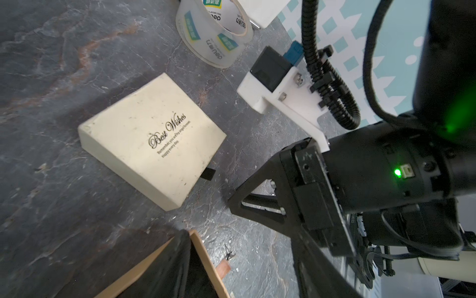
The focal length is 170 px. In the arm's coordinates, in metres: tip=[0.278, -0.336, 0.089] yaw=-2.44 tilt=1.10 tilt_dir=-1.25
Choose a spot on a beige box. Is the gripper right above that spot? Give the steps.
Beige box: at (152, 137)
Spot straight below the gripper: (206, 240)
Offset right in the picture: about -0.054 m
Offset up in the picture: about 0.064 m
Picture right, in the arm's axes = (cos(yaw), sin(yaw)) = (cos(-2.44), sin(-2.44)) = (-0.764, -0.645)
Picture up, in the arm's axes = (-sin(yaw), cos(yaw)) = (0.645, -0.764)
Move = offset right * picture right + offset up * picture up = -0.054 * (-0.764, -0.645) + 0.064 * (0.645, -0.764) = (0.083, -0.014) m
Goal = tip + move = (0.278, -0.336) + (0.083, -0.014) = (0.361, -0.350) m
Distance to move = sqrt(0.083^2 + (-0.014)^2) = 0.084 m
Lined up (within 0.02 m)? 0.084 >= 0.02, so no
